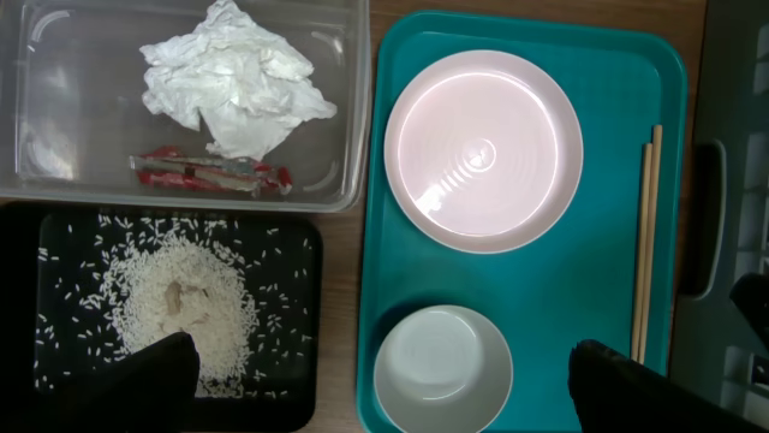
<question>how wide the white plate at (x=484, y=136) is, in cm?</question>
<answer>19 centimetres</answer>
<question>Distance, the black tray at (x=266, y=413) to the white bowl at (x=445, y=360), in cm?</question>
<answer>18 centimetres</answer>
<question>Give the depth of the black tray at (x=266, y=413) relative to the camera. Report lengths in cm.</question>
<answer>37 centimetres</answer>
